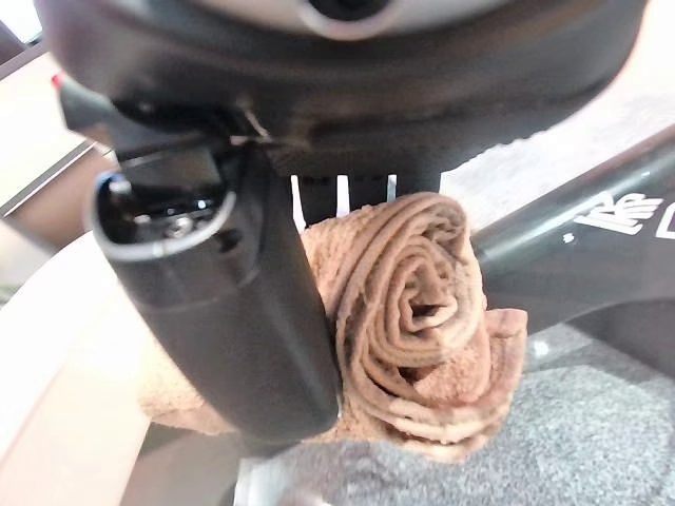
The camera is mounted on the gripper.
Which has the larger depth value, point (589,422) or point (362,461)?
point (362,461)

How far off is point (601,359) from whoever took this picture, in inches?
16 in

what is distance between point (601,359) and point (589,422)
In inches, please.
3 in

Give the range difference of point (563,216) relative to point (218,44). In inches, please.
5 in

